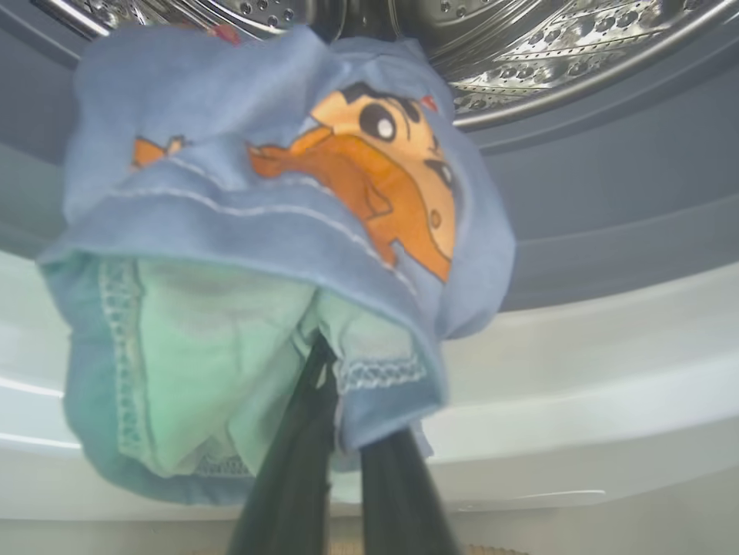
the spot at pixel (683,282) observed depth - 0.11 m.
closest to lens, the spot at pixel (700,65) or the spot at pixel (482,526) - The spot at pixel (700,65).
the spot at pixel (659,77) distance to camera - 0.12 m.
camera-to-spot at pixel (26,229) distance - 0.08 m.
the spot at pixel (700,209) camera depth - 0.08 m.
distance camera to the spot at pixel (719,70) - 0.10 m.
